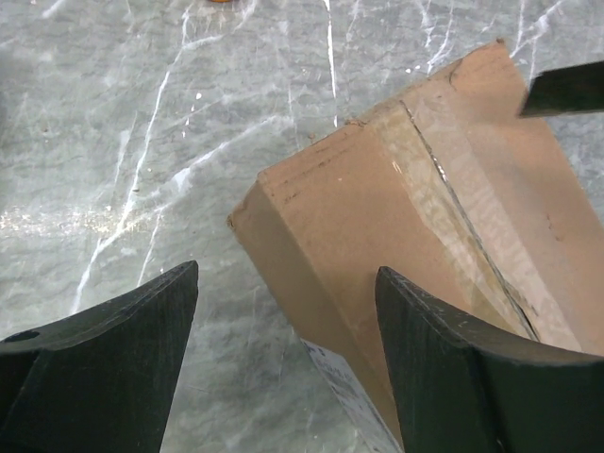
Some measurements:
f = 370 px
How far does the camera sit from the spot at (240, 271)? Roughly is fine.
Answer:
Somewhere near 25 centimeters.
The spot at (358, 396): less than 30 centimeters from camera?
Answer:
Yep
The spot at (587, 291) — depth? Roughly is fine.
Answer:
Estimated at 20 centimeters.
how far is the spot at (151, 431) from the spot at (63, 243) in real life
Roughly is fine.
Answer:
roughly 16 centimeters
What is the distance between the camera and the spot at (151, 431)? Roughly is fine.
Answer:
11 centimeters from the camera.
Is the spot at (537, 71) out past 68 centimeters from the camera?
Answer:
Nope
